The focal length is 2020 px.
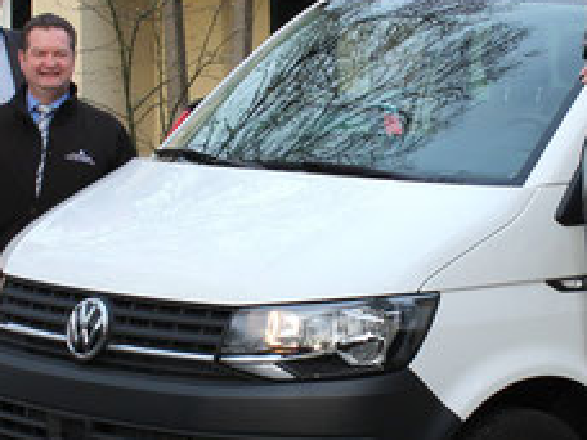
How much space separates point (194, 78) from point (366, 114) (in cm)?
1447

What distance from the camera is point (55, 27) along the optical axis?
22.3 ft

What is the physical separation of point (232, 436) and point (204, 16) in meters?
16.2

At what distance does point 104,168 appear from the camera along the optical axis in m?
6.83

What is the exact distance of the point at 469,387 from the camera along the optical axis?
537cm

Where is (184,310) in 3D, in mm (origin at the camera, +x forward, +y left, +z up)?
(5425, 294, -242)

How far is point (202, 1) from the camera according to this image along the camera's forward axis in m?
21.2

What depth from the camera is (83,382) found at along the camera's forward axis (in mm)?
5578

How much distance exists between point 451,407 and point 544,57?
1351mm

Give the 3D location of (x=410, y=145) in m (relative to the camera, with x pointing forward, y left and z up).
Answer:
(6.01, -0.35, 0.22)

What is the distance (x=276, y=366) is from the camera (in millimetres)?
5269

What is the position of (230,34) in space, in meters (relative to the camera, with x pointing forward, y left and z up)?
(20.72, 0.65, 1.91)

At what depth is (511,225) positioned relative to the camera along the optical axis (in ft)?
18.2

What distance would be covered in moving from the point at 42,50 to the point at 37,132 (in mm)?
282

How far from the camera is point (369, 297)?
527 centimetres

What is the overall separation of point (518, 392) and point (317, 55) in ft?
5.33

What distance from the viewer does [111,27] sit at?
2086 cm
